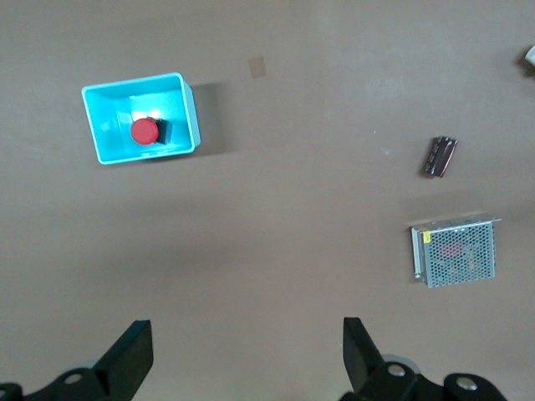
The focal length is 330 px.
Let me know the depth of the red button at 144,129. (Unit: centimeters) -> The camera is separated from the red button at 144,129 by 44.9 centimeters.
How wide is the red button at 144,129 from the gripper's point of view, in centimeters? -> Edge to edge, the red button at 144,129 spans 3.8 centimeters.
